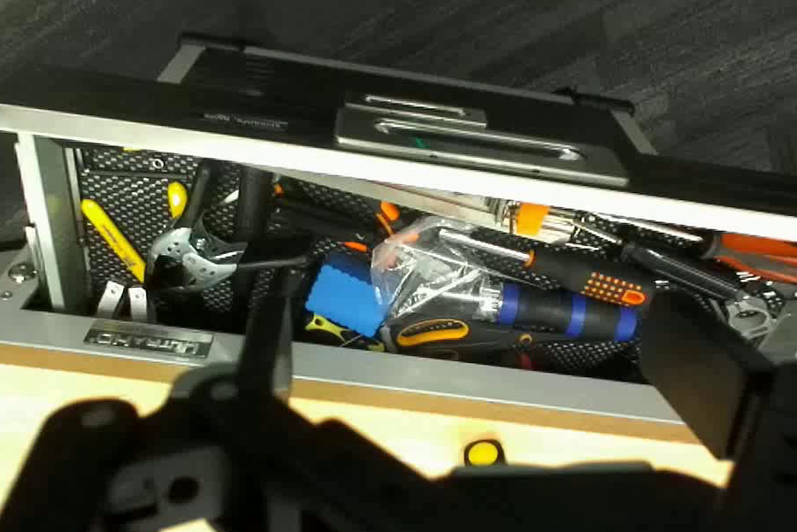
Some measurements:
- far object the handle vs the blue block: The blue block
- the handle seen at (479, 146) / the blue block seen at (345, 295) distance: 17 cm
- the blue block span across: 6 cm
